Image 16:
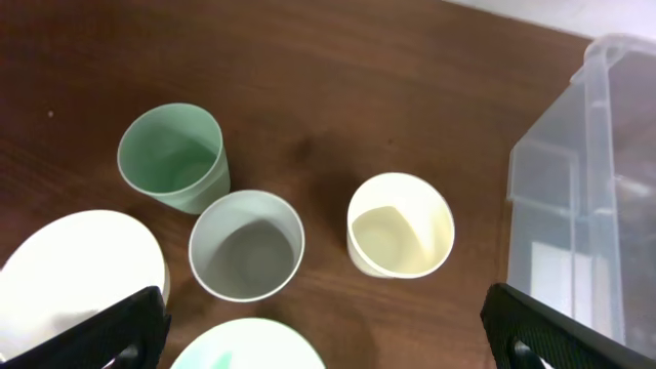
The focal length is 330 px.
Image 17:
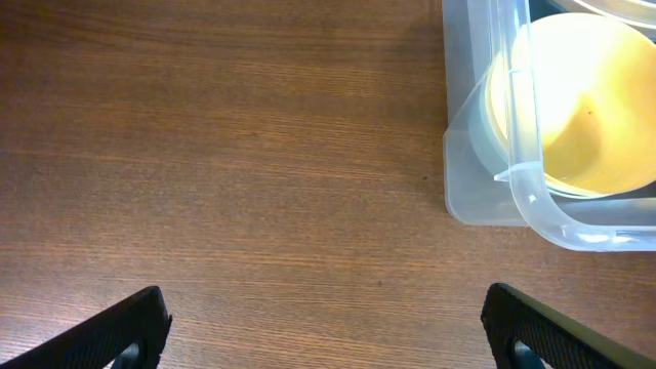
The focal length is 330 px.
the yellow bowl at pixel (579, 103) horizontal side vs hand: right
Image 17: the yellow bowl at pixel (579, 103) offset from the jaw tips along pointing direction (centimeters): 18.0
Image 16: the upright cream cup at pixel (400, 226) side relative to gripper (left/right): right
